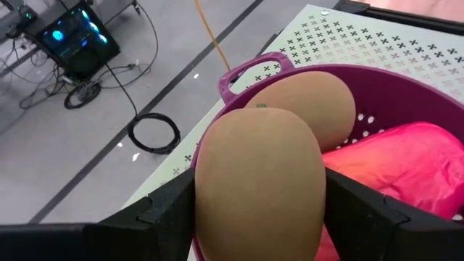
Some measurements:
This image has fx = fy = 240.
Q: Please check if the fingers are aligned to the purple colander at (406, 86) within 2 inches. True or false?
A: False.
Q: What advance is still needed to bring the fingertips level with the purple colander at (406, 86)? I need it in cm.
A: 4 centimetres.
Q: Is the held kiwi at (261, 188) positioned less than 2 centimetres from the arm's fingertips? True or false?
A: False.
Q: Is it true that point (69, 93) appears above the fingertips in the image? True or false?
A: True.
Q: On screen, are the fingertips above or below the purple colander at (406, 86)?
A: Below.
